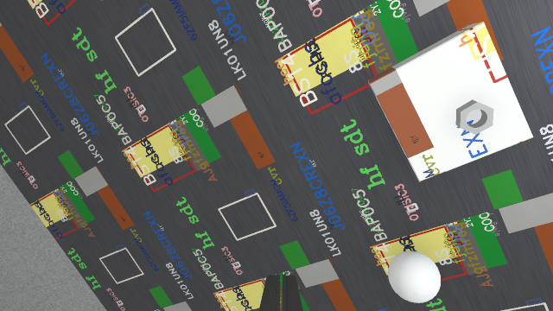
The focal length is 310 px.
I want to know how far the box at pixel (436, 98) is from the camera.
=> 217 mm
camera distance: the ball at pixel (414, 276) less than the nut at pixel (480, 123)?
=> no
What's farther from the viewpoint: the spot at pixel (150, 203) or the spot at pixel (201, 72)?
=> the spot at pixel (150, 203)
